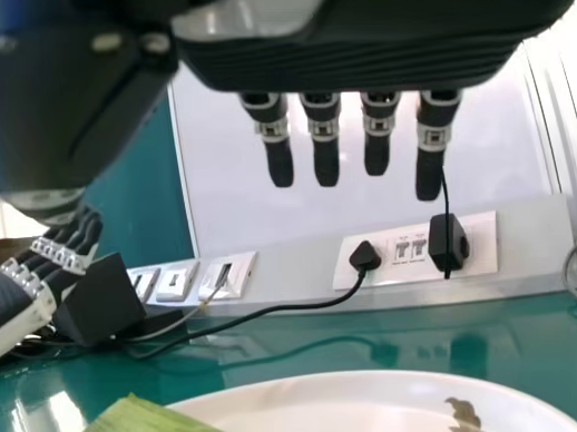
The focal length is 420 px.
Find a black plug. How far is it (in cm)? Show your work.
Location: (365, 259)
Edges: (355, 248), (376, 269)
Span in pixels = √((376 − 355)² + (269 − 248)²) = 30 px
True span ≈ 3.8 cm
Distance from the camera = focal length × true span / span in pixels = 420 × 3.8 / 30 = 53.2 cm
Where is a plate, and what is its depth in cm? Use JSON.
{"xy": [380, 419], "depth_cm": 22.3}
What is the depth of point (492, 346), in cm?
31.7
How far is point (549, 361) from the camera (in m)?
0.260
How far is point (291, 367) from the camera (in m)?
0.375
